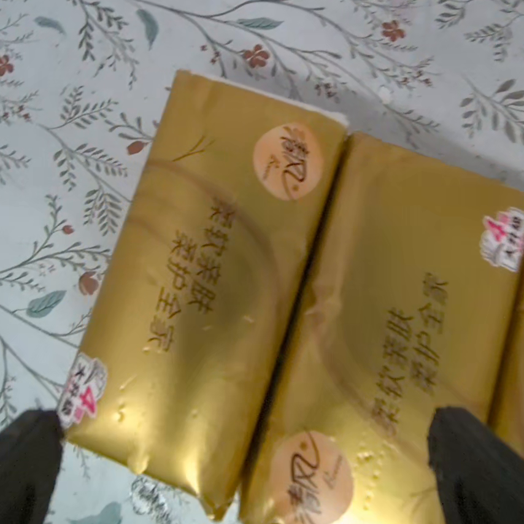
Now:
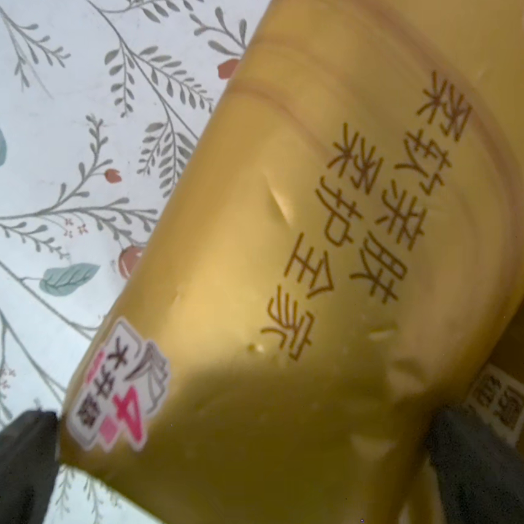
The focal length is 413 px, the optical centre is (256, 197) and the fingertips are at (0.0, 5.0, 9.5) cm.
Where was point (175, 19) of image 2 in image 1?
[96, 125]
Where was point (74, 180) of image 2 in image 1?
[42, 238]
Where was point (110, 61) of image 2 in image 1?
[57, 158]
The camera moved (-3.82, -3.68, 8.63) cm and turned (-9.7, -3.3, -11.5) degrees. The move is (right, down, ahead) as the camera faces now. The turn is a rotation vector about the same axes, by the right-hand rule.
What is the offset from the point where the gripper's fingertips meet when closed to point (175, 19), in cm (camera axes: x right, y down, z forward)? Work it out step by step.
Match in image 1: (96, 125)
Lens distortion: small
Corrected for the turn = (96, 125) rotated by (9.7, 3.3, 11.5) degrees = (140, 23)
Disparity in x = 140 - 175 = -35 px
Pixels from centre = 140 - 256 = -116 px
Depth = (focal length * move right - pixels from centre * move ahead) / disparity = (413 * (-3.82) - (-116) * 8.63) / (-35) = (-1577.66 - (-1001.08)) / (-35) = -576.58 / (-35) = 16.5 cm
Right of the camera: about -3.2 cm
Down from the camera: about -6.7 cm
Offset = (right, down, depth) - fingertips = (-3.2, -6.7, 16.5) - (0.0, 5.0, 9.5) = (-3.2, -11.7, 7.0) cm
Between the fingers? no
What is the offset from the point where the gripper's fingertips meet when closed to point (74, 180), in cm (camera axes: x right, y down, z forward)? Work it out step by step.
Match in image 1: (42, 238)
Lens distortion: small, but non-square pixels can throw off triangulation
Depth: about 16.0 cm
Right of the camera = (x - centre x) * depth / focal length = (74 - 256) * 16.0 / 413 = -7.1 cm
Down from the camera = (y - centre y) * depth / focal length = (180 - 197) * 16.0 / 413 = -0.7 cm
Offset = (right, down, depth) - fingertips = (-7.1, -0.7, 16.0) - (0.0, 5.0, 9.5) = (-7.1, -5.7, 6.5) cm
Between the fingers? no
